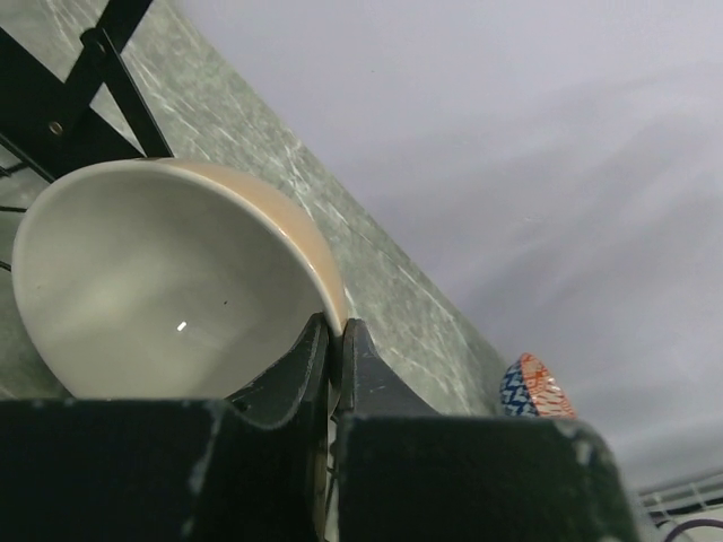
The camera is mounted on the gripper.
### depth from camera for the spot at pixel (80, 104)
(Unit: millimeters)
Somewhere near 187 mm.

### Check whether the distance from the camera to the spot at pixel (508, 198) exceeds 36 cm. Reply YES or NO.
YES.

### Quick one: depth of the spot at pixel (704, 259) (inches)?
It's roughly 20.1 in from the lens.

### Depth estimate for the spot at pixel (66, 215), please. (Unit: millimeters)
Maybe 142 mm.

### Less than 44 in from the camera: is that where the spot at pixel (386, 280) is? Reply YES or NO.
YES.

